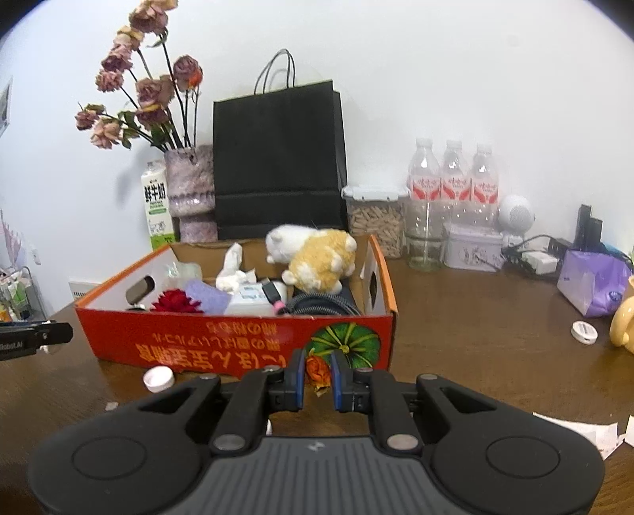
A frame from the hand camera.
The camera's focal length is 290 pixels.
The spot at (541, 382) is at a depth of 8 in.
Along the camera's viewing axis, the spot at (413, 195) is 20 in out.
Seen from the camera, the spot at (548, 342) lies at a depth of 10 in.
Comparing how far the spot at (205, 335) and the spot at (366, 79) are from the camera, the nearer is the spot at (205, 335).
